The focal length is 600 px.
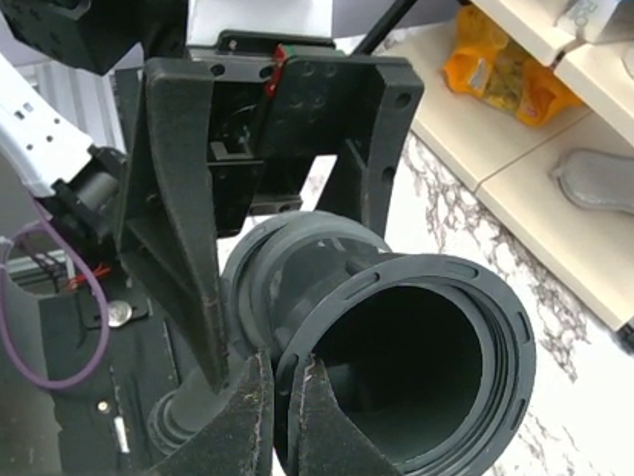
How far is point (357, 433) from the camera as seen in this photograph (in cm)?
9.1

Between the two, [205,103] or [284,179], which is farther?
[284,179]

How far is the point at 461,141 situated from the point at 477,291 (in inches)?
25.86

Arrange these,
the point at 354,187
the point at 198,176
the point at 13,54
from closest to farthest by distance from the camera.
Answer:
the point at 198,176 → the point at 354,187 → the point at 13,54

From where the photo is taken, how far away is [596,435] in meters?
0.62

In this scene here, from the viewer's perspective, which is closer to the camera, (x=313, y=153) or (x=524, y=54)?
(x=313, y=153)

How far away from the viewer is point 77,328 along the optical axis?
2.059ft

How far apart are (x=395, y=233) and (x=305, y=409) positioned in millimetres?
630

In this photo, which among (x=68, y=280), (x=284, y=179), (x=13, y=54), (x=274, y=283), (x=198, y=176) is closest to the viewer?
(x=274, y=283)

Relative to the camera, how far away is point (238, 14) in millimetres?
226

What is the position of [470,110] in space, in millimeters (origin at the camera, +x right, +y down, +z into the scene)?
(199, -163, 794)

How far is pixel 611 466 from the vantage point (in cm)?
60.9

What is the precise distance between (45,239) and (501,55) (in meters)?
0.58

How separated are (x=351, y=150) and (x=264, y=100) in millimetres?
45

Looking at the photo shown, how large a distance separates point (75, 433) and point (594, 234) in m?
0.62

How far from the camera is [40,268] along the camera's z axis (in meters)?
0.66

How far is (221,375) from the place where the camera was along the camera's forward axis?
231mm

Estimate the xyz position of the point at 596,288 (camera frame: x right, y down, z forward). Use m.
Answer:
(0.315, 0.057, 0.674)

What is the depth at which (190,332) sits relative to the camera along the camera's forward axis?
24.2 centimetres

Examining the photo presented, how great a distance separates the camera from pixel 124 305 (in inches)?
25.27

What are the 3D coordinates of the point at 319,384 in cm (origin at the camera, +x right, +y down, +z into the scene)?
(0.0, 2.9, 11.6)

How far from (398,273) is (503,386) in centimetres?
4.7

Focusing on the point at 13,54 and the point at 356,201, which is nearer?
the point at 356,201
